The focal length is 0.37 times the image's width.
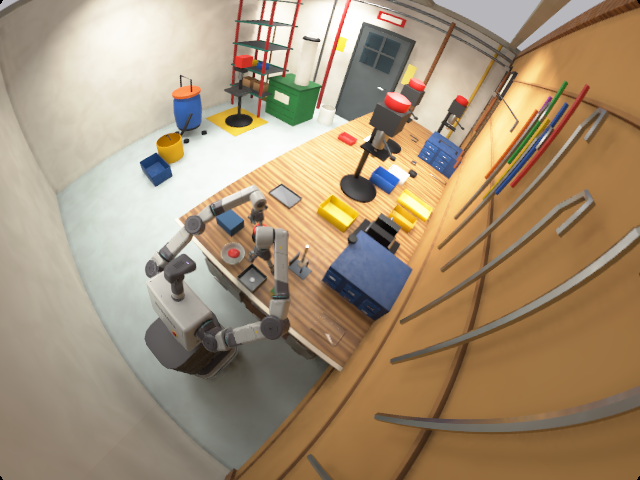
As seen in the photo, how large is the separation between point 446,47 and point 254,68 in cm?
342.8

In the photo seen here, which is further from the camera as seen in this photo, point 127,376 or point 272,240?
point 127,376

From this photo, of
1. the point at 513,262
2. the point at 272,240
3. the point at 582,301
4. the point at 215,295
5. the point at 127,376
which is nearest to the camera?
the point at 582,301

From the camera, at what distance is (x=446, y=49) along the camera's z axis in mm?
2774

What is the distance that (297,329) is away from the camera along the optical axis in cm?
128.3

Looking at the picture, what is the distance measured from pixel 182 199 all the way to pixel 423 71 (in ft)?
14.611

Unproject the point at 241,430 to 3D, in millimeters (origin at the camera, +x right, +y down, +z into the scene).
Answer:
(-662, 1607, 1496)

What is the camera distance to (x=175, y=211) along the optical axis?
252.9 cm

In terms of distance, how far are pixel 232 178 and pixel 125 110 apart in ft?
7.592

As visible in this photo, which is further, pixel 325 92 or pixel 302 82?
pixel 325 92

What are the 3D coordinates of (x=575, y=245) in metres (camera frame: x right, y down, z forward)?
(0.438, 0.009, 0.242)

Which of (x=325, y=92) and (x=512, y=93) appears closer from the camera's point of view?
(x=512, y=93)

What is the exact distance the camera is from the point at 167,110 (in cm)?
322.3

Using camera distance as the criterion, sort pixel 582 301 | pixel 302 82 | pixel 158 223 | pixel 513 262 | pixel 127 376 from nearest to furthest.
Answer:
pixel 582 301
pixel 513 262
pixel 127 376
pixel 158 223
pixel 302 82

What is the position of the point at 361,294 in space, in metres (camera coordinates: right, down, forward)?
(0.235, 0.308, 1.317)

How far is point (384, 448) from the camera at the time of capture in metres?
0.357

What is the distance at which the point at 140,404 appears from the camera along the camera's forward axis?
1.133 metres

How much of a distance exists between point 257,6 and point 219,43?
108.4 cm

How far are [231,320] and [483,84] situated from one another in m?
4.996

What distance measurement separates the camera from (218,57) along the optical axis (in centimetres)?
325.3

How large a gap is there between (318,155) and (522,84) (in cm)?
200.4

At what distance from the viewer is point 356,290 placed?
1.323 metres

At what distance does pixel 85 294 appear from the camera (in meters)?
1.609
